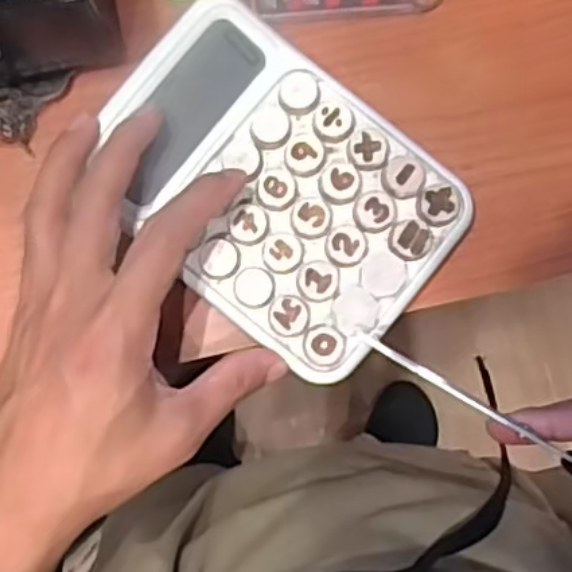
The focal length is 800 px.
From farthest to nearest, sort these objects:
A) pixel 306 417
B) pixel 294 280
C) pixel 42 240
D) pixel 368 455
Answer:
pixel 306 417 → pixel 368 455 → pixel 294 280 → pixel 42 240

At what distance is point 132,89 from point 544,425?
0.221 metres

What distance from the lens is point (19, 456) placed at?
0.301 metres

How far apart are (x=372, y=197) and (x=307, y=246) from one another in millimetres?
35

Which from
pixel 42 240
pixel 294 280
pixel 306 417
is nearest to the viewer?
pixel 42 240

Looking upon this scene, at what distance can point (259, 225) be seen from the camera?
13.36 inches

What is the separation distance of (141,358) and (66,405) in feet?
0.106

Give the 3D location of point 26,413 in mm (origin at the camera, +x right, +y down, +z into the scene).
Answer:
(-99, 49, 302)

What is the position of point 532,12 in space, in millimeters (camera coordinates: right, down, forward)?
(117, -129, 377)

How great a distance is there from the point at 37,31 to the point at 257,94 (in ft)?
0.366

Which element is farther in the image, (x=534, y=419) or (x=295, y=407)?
(x=295, y=407)

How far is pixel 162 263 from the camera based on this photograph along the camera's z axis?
0.294 m

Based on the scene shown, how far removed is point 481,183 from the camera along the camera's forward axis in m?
0.368

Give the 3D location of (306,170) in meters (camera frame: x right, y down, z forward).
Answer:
(0.009, -0.050, 0.343)

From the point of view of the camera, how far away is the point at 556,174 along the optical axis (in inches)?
14.57

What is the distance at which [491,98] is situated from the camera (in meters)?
0.375

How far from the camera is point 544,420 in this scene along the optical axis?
32.8 cm

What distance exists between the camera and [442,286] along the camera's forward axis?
363 millimetres

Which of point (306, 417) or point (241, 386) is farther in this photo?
point (306, 417)

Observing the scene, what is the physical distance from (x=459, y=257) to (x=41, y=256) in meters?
0.183

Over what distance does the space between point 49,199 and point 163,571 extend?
0.187 meters

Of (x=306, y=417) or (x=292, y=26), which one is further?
(x=306, y=417)

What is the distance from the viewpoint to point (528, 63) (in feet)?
1.233
